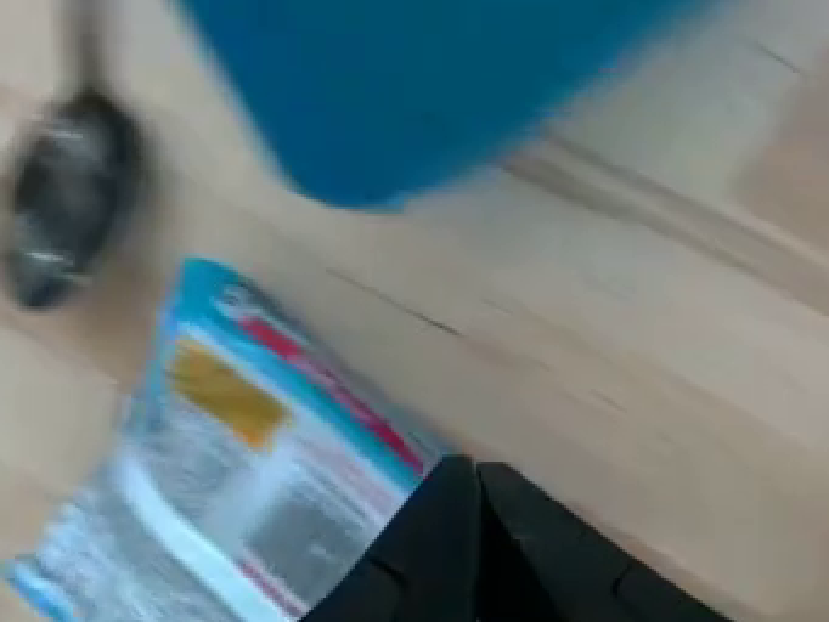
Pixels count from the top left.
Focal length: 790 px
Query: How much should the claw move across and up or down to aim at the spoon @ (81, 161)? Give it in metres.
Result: Adjust 0.101 m left and 0.030 m up.
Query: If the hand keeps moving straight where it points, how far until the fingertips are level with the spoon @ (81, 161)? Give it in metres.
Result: Roughly 0.129 m ahead of the tips.
